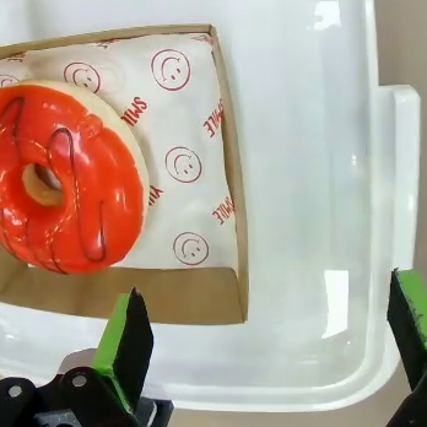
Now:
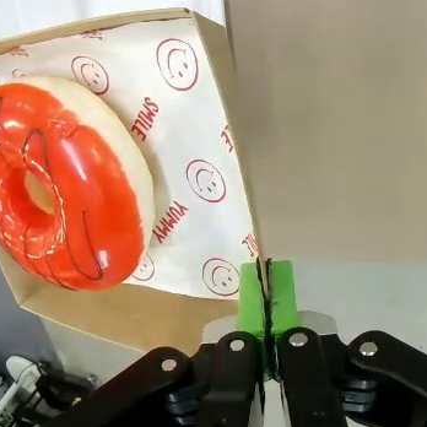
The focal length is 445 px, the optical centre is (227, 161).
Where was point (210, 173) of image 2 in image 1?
moved
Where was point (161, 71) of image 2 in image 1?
moved
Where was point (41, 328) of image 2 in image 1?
hidden
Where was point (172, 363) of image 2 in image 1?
on the gripper
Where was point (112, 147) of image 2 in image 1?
moved
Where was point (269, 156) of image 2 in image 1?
out of view
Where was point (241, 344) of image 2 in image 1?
on the gripper
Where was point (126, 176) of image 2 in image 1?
moved
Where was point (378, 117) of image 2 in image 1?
out of view
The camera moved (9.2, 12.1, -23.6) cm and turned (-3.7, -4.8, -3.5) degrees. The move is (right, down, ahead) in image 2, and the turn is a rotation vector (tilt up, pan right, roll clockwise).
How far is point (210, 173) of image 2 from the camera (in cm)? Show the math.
In image 1: it moved, so can't triangulate
Depth by eye ≈ 15.8 cm
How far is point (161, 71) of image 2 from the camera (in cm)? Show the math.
In image 1: it moved, so can't triangulate
Depth by eye ≈ 14.5 cm
